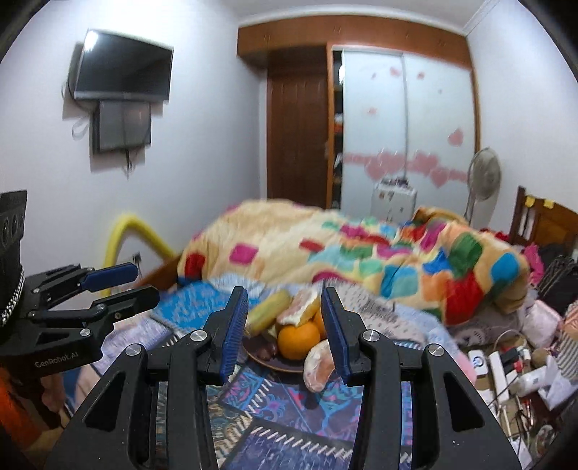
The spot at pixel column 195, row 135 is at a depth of 162 centimeters.
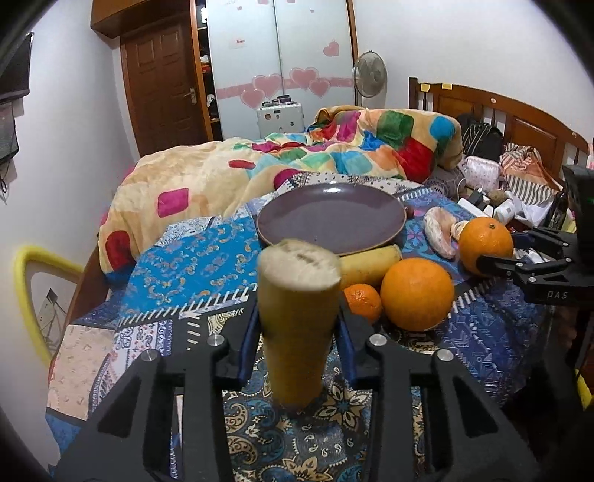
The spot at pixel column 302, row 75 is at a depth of 174 centimeters.
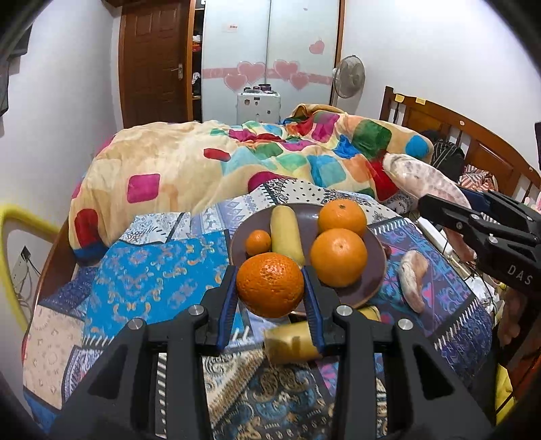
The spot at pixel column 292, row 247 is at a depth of 23 centimeters.
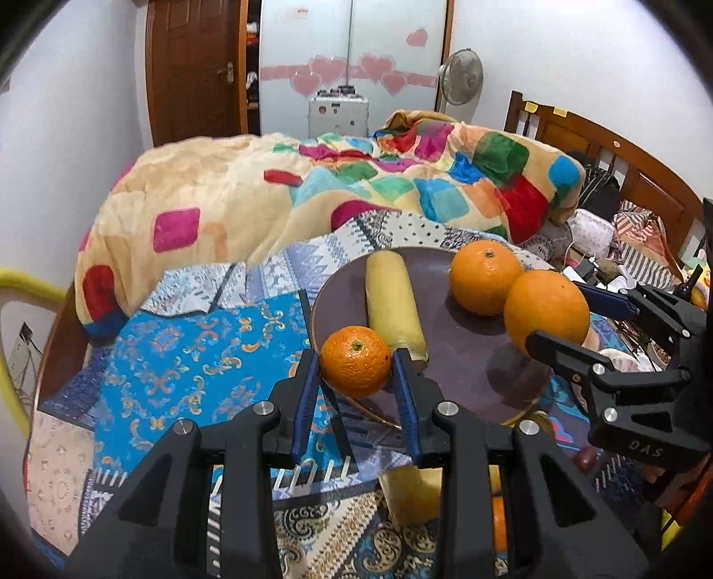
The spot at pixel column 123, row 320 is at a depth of 38 centimeters.
